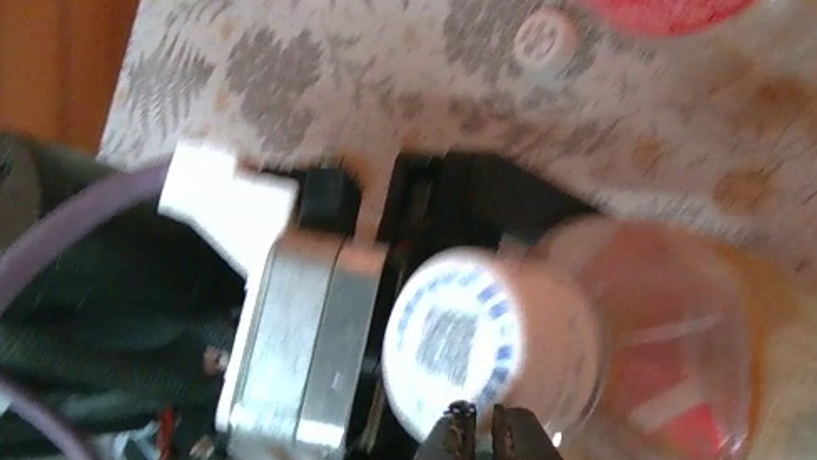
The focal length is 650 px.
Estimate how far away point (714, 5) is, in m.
0.156
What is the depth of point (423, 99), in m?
0.373
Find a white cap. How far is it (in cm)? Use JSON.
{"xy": [485, 328], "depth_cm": 9.8}
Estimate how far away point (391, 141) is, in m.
0.385
